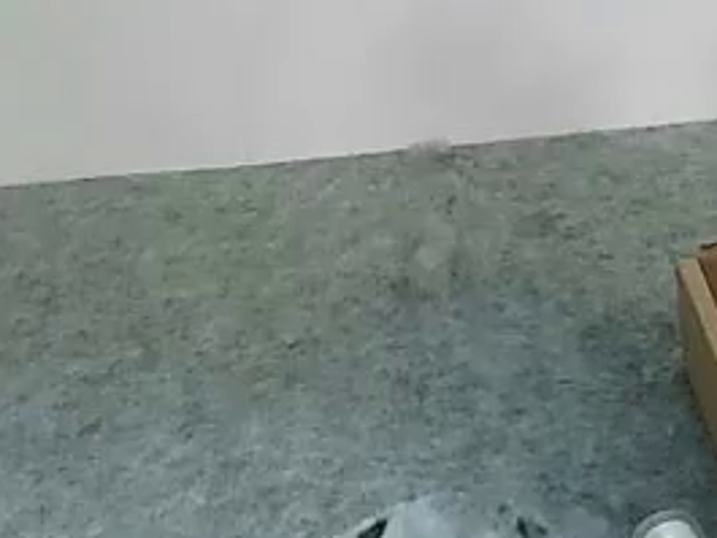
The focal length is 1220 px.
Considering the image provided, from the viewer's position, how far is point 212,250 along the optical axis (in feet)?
1.462

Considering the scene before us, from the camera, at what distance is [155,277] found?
0.436 meters

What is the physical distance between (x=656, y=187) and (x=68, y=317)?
0.690 ft

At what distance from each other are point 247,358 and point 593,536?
133 millimetres

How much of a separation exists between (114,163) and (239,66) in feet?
0.222

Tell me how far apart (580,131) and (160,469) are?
0.714 ft

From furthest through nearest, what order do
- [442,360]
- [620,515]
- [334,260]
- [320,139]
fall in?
1. [320,139]
2. [334,260]
3. [442,360]
4. [620,515]

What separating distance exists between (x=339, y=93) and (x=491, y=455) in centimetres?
18.6

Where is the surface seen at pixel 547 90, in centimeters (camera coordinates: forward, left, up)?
(46.7, -7.2, 6.8)

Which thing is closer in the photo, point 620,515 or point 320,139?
point 620,515

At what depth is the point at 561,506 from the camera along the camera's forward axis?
0.319 meters

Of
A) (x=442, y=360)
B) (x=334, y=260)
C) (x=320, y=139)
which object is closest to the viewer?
(x=442, y=360)

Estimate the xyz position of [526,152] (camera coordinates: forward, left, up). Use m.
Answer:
(0.470, -0.064, 0.045)

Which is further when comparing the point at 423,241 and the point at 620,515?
the point at 423,241

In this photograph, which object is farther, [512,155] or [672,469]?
[512,155]

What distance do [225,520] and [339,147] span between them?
0.194m

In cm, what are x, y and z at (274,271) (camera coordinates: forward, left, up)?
(42.9, 2.9, -0.1)

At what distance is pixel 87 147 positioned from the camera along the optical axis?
494mm

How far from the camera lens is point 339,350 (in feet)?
1.274

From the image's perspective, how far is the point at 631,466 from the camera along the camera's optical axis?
0.327m

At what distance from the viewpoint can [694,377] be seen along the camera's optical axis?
33.4 centimetres

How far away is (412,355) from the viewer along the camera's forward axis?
380mm

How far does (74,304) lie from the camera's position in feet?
1.414
